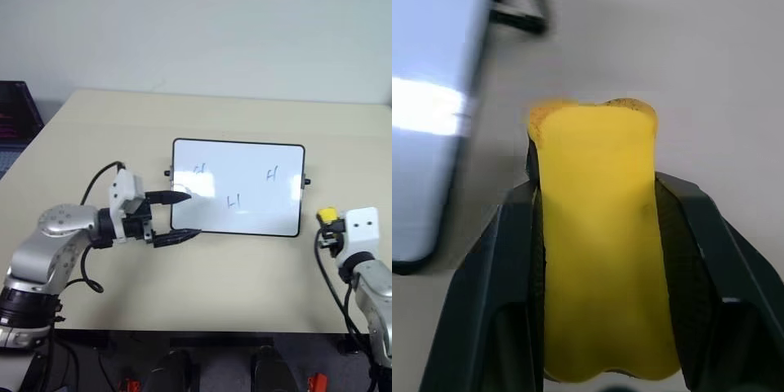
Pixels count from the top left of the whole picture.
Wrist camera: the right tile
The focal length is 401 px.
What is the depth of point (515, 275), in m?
0.06
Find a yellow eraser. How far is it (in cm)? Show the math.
Pixel: (598, 237)
Endpoints: (596, 104), (611, 370)
Size in pixels = sqrt((611 - 596)^2 + (370 - 104)^2) = 266 px
Actual size ≈ 5.8 cm
Distance from the camera = focal length * actual size / size in pixels = 401 * 5.8 / 266 = 8.7 cm
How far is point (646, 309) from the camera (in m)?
0.08
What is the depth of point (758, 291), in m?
0.06
